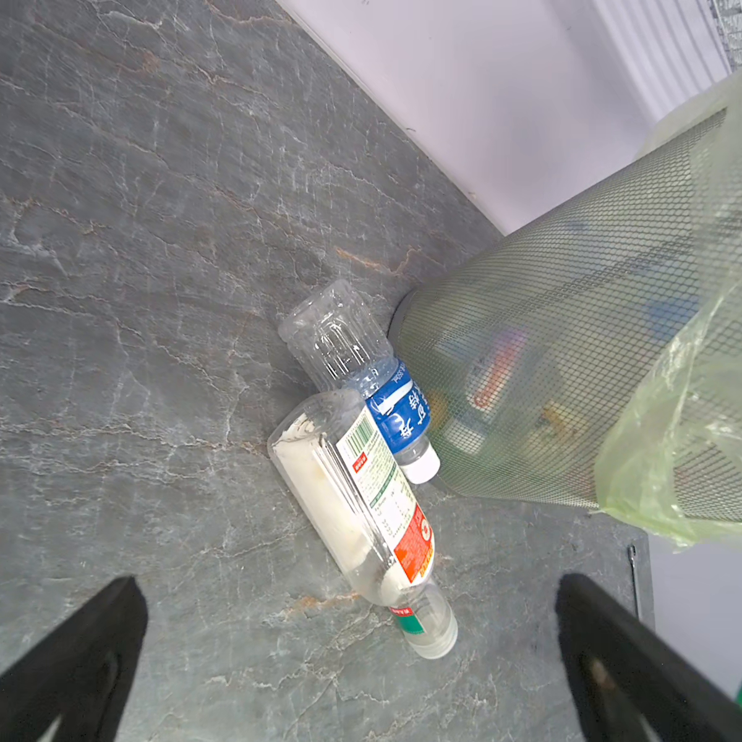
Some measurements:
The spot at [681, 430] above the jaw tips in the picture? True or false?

true

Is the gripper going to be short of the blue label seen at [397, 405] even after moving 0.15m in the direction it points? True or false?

true

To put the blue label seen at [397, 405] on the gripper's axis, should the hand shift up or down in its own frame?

down

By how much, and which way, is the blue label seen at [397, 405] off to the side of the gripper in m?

right: 0.043m

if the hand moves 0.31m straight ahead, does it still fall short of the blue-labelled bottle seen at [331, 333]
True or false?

false

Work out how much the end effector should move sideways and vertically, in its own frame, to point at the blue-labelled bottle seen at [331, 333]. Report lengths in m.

left: 0.005m, then down: 0.022m

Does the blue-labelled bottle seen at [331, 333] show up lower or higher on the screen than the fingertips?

higher

